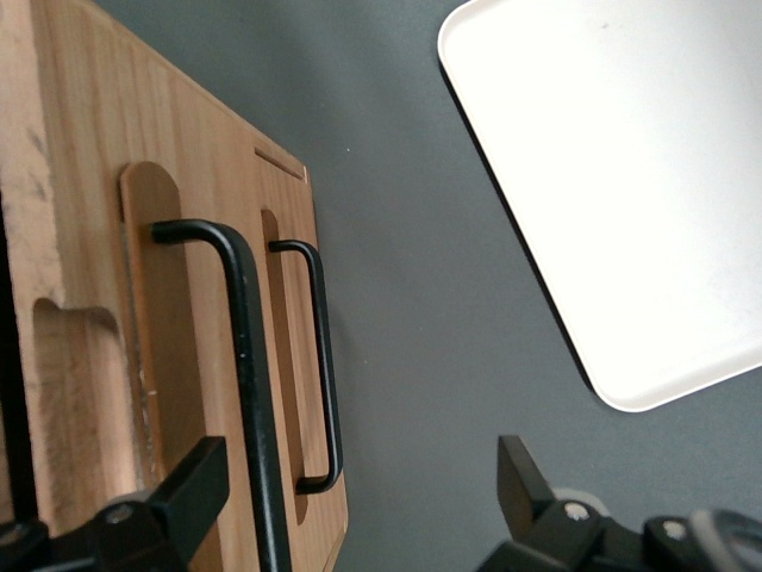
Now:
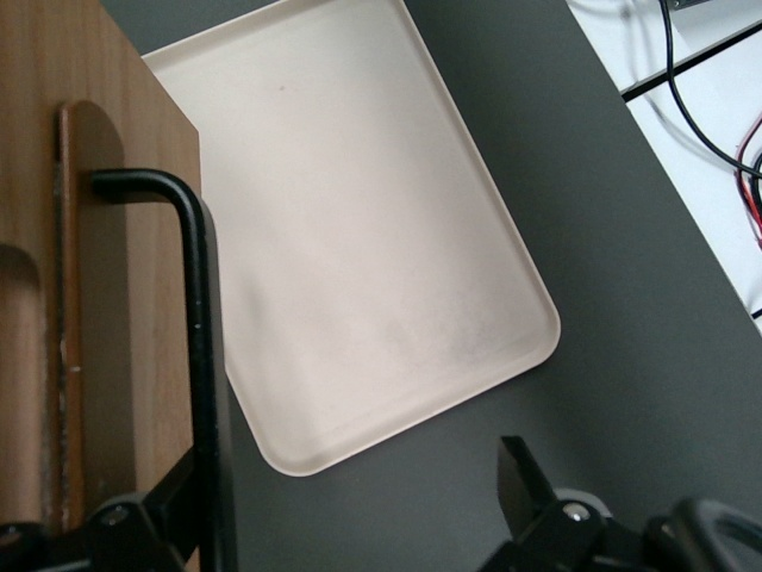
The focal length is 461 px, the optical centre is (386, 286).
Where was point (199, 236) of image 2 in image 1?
moved
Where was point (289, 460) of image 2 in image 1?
[619, 398]
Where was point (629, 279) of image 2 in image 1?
out of view
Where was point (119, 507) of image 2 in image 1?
on the gripper
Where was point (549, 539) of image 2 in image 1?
on the gripper
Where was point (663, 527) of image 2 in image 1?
on the gripper
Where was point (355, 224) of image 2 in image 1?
[685, 169]
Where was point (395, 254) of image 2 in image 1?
[729, 198]
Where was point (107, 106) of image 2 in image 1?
moved
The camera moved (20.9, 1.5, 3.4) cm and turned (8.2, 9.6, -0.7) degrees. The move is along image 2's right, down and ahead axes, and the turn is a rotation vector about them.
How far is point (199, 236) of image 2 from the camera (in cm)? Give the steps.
Match in image 1: it moved, so can't triangulate
Depth ~ 13.1 cm
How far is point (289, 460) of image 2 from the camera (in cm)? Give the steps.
Match in image 1: (619, 398)
Lens distortion: small
With the camera's turn undone = (619, 398) rotated by (-8.2, -9.6, 0.7) degrees = (535, 463)
Parallax in x = 535 - 289 = 246 px
Pixels from centre = 535 - 386 = 149 px
Depth = (focal length * move right - pixels from centre * move ahead) / parallax = (461 * 20.9 - 149 * 3.4) / 246 = (9634.9 - 506.6) / 246 = 9128.3 / 246 = 37.1 cm
